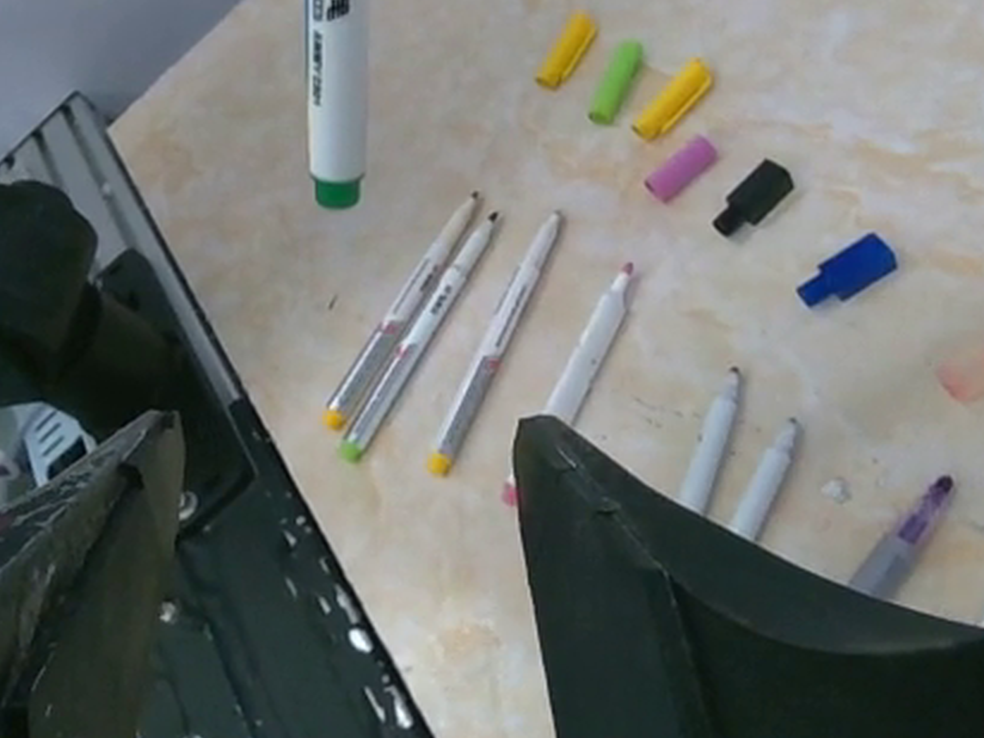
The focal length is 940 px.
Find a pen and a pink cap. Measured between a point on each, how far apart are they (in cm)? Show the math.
Pen: at (526, 278), depth: about 40.9 cm
Pink cap: at (686, 165), depth: about 39.5 cm
Gap across the image: about 8.1 cm
Depth gap = 40.9 - 39.5 = 1.4 cm
Total distance = sqrt(gap across the image^2 + depth gap^2) = sqrt(8.1^2 + 1.4^2) = 8.2 cm
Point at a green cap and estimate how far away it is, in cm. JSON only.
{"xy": [335, 194], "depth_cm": 17.0}
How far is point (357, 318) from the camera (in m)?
0.460
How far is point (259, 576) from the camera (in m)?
0.413
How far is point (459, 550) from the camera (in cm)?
37.2
